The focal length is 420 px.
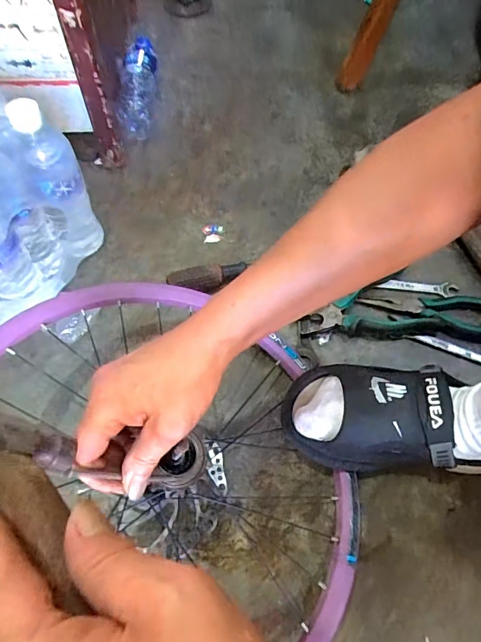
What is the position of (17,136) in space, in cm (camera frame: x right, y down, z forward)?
(-23.1, -19.1, 43.6)

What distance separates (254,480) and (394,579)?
0.173 m

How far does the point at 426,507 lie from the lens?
1.543 feet

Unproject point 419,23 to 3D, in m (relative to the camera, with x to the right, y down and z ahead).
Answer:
(0.364, -0.603, 0.858)

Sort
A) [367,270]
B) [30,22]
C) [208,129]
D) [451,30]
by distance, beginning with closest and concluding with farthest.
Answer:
[367,270] < [30,22] < [208,129] < [451,30]

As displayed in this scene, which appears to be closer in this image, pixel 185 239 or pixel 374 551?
pixel 374 551

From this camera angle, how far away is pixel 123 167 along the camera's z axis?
2.249 feet

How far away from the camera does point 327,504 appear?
1.537 ft

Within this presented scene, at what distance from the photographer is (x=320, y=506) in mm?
468

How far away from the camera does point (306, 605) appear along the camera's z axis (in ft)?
1.431

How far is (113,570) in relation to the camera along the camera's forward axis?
0.151 m

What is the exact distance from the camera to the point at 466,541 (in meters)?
0.456

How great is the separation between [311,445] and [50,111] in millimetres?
615

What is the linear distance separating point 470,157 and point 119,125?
0.570 m

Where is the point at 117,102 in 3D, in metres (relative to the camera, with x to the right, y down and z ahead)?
(-0.192, -0.340, 0.659)

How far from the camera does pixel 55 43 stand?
0.562m

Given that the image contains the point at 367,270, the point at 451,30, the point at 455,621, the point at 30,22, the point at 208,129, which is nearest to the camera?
the point at 367,270

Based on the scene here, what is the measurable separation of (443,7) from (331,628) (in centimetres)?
108.1

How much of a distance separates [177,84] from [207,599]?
0.814 m

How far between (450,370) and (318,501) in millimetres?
243

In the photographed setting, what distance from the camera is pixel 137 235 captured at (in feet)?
2.075

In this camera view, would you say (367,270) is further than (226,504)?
No

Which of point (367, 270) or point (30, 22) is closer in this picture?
point (367, 270)
